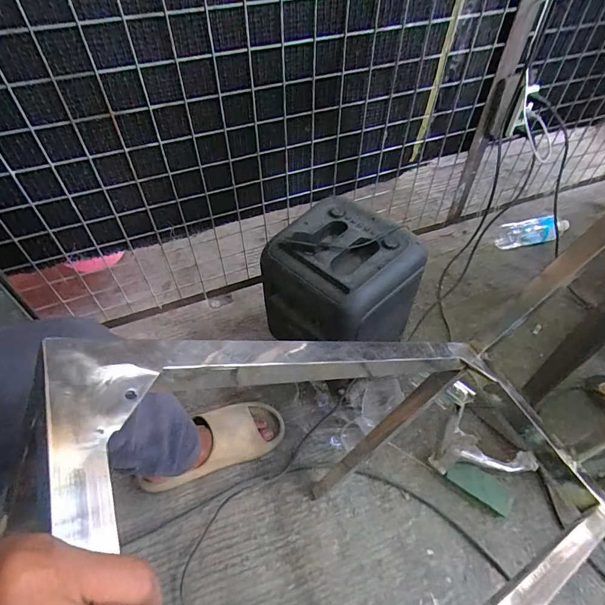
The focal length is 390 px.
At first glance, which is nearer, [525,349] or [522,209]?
[525,349]

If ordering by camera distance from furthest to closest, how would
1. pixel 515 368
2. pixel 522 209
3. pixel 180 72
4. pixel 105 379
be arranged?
pixel 522 209 > pixel 515 368 > pixel 180 72 > pixel 105 379

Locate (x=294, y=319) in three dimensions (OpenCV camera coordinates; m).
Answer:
(-0.016, 0.037, 0.816)

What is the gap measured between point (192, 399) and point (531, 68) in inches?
42.47

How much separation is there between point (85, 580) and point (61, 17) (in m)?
0.66

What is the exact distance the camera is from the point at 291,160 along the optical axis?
802mm

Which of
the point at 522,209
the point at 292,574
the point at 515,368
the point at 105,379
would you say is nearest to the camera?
the point at 105,379

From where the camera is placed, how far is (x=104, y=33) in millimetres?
539

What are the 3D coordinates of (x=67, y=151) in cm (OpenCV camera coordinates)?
(-38.0, -24.4, 62.4)

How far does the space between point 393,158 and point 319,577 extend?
0.88 metres

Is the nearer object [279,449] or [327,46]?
[327,46]

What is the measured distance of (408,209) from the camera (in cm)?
108.8

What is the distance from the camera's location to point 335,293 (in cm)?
70.2

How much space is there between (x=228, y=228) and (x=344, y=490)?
1.973ft

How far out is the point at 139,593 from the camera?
14.1 cm

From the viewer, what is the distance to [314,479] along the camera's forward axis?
791mm

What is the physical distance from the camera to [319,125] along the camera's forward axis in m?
0.75

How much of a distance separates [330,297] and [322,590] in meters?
0.51

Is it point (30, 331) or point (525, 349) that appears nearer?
point (30, 331)

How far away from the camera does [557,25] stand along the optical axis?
0.83 metres

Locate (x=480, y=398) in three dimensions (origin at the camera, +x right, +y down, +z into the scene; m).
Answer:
(0.423, 0.227, 0.913)

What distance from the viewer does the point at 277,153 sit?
0.78m

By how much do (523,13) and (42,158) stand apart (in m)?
0.94
